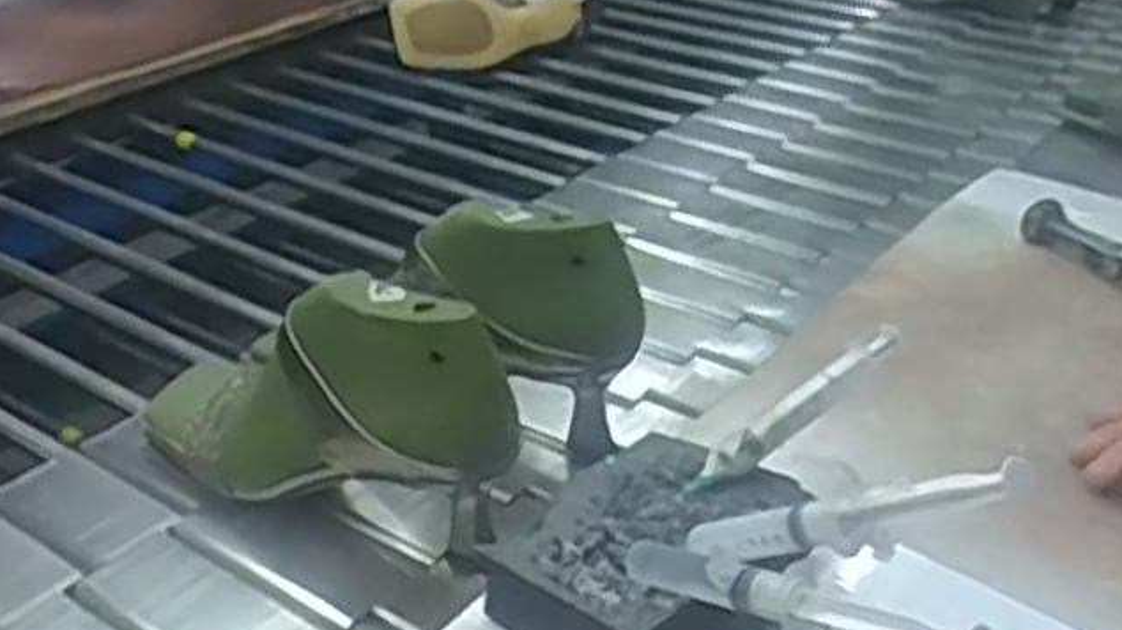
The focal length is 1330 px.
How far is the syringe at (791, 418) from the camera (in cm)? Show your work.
Edge pixels: (686, 490), (899, 335)
Real size ≈ 11.6 cm
Size in the image = sqrt((899 - 686)^2 + (490 - 335)^2) = 263 px
Distance from the camera = focal length * real size / size in the image = 1330 * 11.6 / 263 = 58.7 cm
